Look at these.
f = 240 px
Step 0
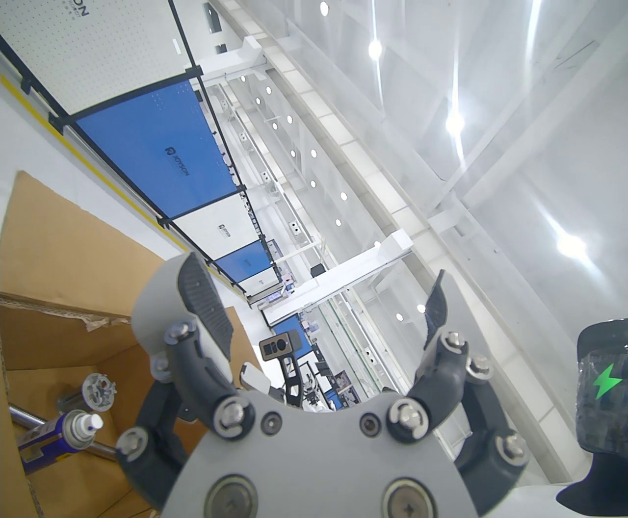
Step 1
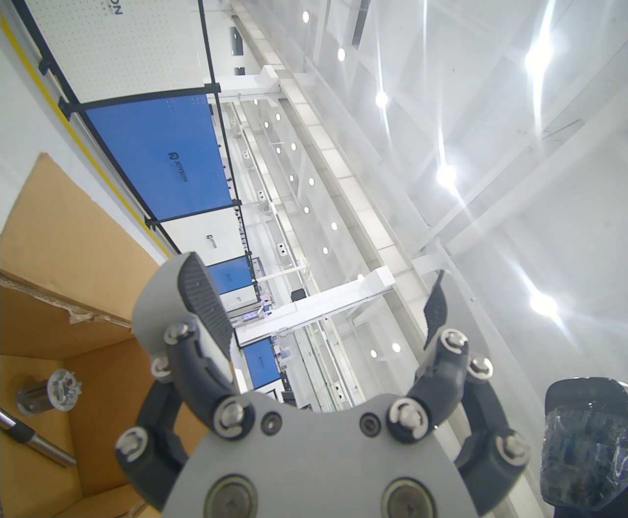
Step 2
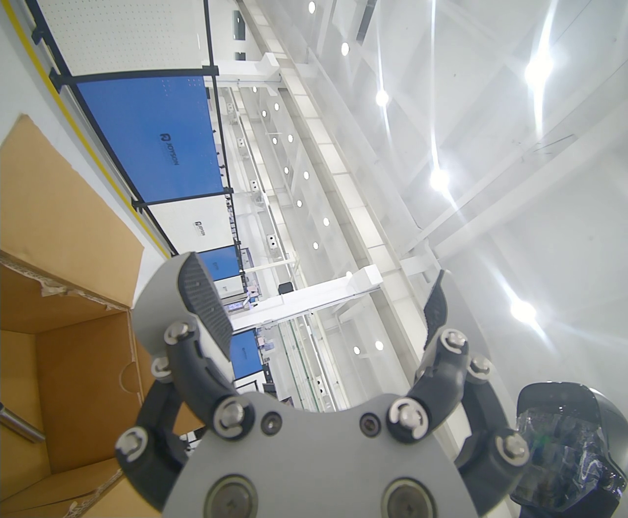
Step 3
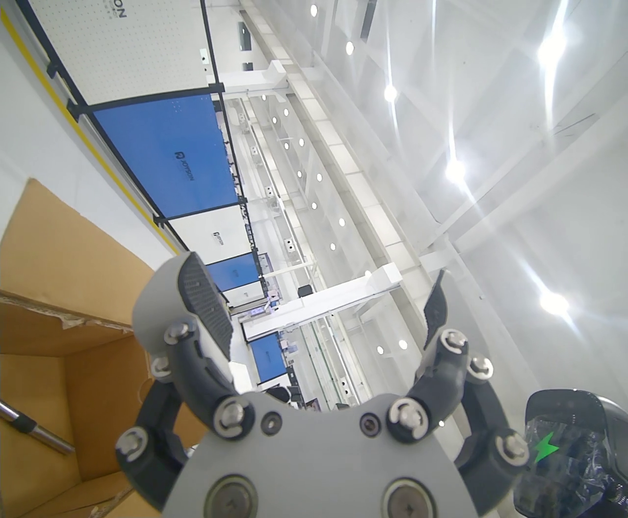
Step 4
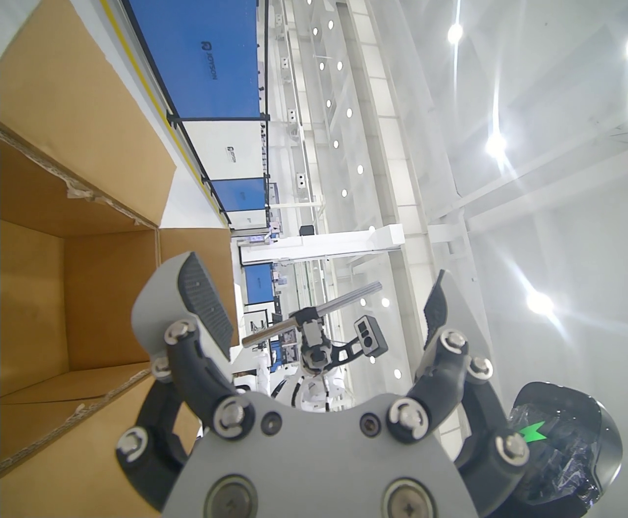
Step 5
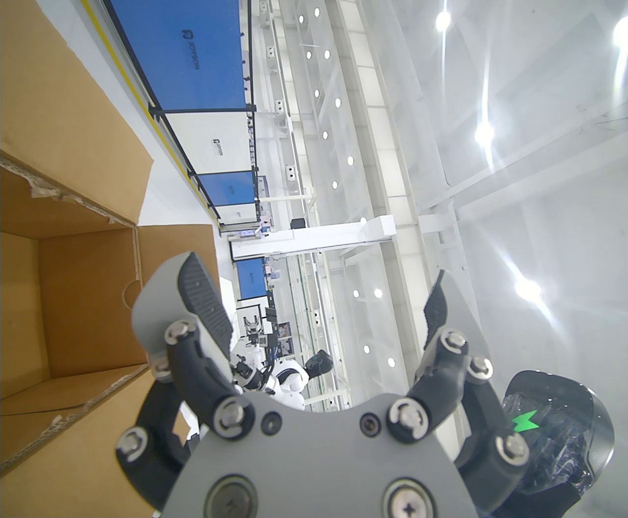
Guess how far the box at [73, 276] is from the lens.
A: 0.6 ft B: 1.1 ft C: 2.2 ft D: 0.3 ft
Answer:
B
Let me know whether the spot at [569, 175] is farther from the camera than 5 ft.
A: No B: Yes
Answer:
B
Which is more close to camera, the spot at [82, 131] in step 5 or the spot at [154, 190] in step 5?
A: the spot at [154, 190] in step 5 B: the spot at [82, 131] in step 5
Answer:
B
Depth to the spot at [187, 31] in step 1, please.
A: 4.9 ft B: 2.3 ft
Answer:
A
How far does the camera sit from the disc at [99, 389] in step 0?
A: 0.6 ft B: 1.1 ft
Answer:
B
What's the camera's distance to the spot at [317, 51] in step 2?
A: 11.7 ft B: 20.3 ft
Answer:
B
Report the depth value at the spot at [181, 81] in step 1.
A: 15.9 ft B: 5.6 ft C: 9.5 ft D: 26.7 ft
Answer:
B
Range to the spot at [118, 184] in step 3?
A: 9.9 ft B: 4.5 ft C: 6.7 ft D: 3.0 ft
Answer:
C
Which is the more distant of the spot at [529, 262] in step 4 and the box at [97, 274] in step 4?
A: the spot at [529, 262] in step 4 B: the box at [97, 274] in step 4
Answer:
A
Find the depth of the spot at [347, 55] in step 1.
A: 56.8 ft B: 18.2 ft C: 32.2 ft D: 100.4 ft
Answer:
B
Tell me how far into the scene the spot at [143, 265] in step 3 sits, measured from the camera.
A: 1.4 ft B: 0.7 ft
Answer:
A
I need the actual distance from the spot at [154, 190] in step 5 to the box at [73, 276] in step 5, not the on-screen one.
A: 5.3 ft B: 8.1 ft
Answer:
B
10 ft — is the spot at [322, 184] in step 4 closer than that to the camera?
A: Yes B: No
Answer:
B
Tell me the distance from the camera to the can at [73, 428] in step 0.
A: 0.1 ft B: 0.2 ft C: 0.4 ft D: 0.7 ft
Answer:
D
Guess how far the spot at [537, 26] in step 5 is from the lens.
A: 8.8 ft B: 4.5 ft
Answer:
A
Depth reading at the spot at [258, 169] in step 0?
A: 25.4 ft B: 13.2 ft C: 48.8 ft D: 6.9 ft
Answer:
A
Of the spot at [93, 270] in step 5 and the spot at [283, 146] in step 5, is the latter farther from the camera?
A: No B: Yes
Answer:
B
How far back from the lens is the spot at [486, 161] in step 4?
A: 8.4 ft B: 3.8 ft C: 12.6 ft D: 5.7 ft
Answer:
C
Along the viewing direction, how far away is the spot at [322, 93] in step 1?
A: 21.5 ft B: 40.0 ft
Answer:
A
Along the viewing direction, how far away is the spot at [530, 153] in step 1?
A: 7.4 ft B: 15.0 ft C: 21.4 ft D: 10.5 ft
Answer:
D
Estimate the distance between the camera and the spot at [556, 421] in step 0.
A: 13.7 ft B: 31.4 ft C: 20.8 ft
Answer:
A
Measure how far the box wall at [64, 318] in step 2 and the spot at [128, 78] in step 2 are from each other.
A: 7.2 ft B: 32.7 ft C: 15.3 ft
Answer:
A
